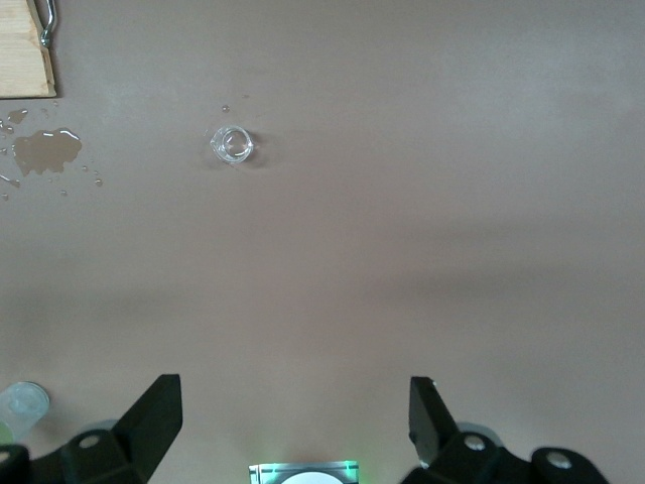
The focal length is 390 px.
How far back from the lens is point (283, 99)? Give it in inches. Digits only. Answer: 21.4
How far back from the lens is point (19, 249)? Give it in inches. Digits only. Answer: 23.0
How far back from the lens is point (381, 309)? Give it in inches. Digits only. Answer: 24.9
